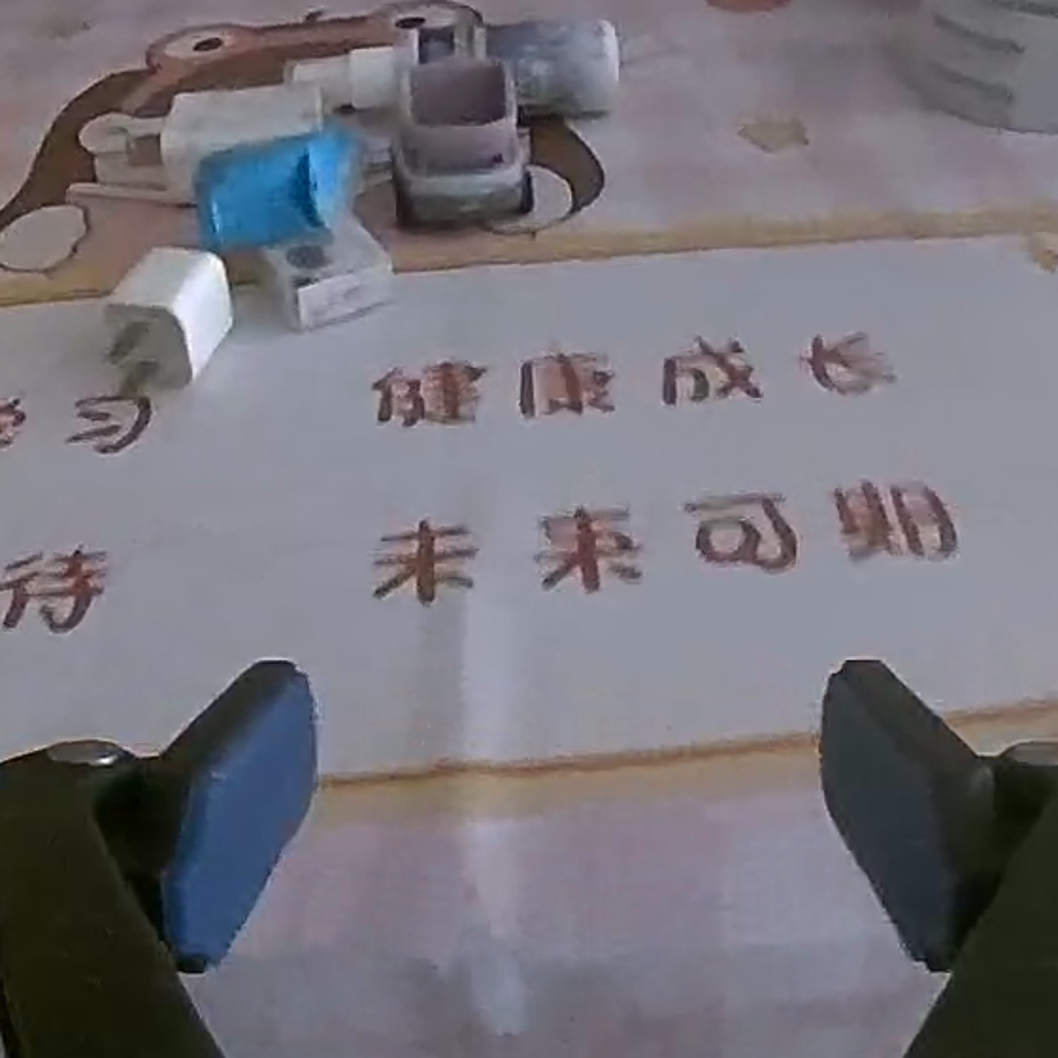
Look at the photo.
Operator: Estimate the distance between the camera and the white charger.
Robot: 0.358 m
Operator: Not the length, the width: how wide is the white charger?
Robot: 0.035 m
